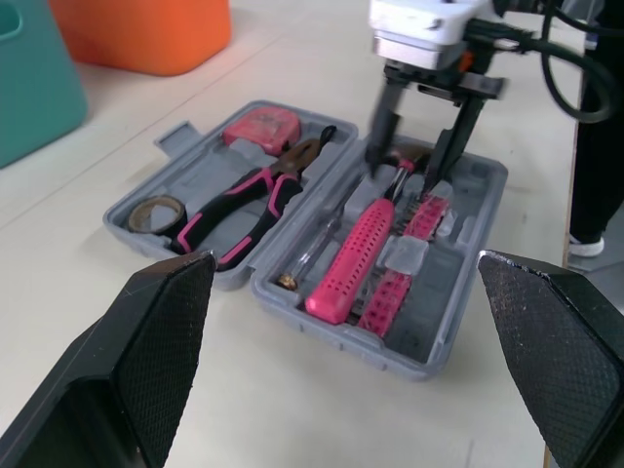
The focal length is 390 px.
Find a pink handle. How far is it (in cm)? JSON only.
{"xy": [330, 302], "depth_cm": 22.1}
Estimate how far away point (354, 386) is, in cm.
20.8
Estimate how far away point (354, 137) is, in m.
0.337
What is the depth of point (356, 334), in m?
0.205
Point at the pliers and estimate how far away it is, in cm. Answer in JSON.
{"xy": [278, 180], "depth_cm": 29.7}
